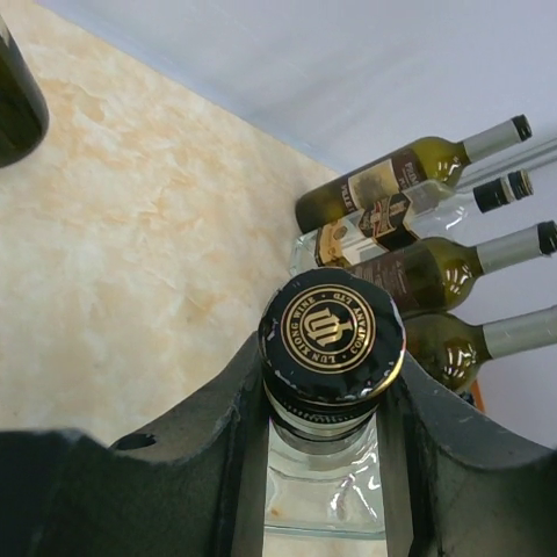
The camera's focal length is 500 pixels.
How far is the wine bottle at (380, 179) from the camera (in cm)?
59.3
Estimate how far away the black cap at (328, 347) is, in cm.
10.5
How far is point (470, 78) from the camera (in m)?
0.676
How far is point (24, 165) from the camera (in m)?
0.359
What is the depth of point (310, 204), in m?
0.644
